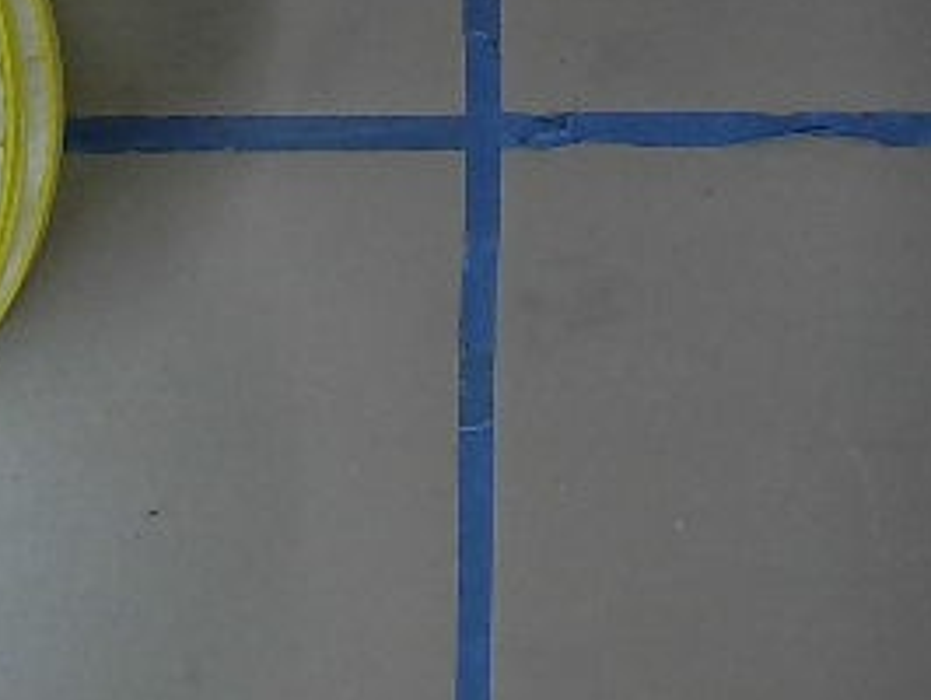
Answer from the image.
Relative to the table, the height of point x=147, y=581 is 0.0 inches.
